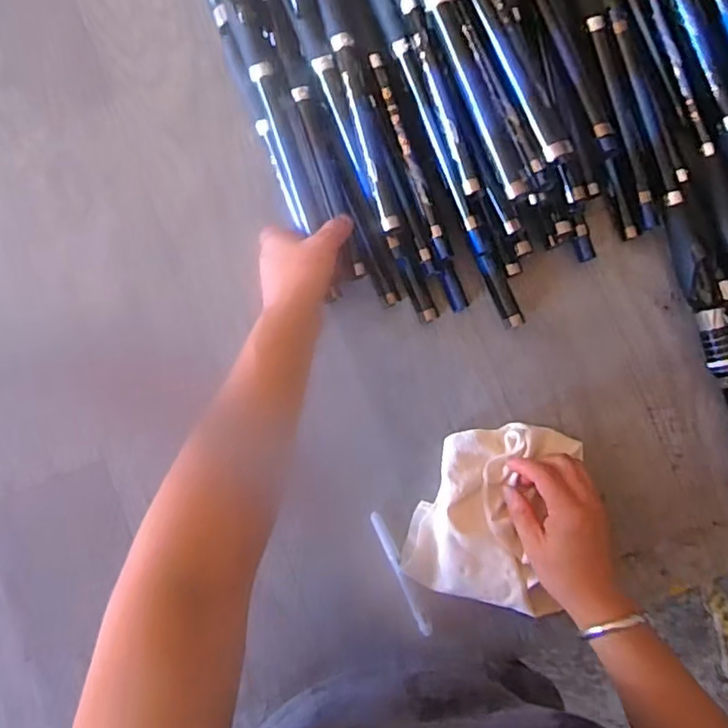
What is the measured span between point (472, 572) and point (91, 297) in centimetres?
43.7

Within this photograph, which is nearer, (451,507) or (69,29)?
(451,507)

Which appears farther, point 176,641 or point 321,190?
point 321,190

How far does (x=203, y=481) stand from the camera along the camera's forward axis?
0.37m

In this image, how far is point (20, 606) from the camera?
21.40 inches

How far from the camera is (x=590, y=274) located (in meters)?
0.58

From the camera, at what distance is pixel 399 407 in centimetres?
57.1

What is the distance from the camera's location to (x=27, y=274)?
0.57m

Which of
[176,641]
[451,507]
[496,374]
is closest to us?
[176,641]

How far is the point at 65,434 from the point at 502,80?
0.49 meters

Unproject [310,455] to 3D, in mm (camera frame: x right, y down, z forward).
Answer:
(-51, 85, 560)

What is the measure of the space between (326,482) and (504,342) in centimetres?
21.6

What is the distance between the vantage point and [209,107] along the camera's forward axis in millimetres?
583

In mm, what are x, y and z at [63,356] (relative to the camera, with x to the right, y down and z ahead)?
(-286, -7, 566)

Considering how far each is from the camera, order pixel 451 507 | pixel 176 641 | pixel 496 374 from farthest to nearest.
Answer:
1. pixel 496 374
2. pixel 451 507
3. pixel 176 641

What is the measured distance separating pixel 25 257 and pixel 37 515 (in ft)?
0.80

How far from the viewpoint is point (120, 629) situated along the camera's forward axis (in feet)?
1.02

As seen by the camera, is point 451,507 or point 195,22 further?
point 195,22

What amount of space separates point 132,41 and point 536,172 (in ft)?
1.36

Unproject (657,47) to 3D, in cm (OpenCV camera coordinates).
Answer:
(28.3, -30.5, 57.6)

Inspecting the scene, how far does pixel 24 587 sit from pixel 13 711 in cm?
10.8

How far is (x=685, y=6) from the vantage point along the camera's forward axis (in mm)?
539

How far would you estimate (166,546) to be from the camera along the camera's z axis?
0.34 m
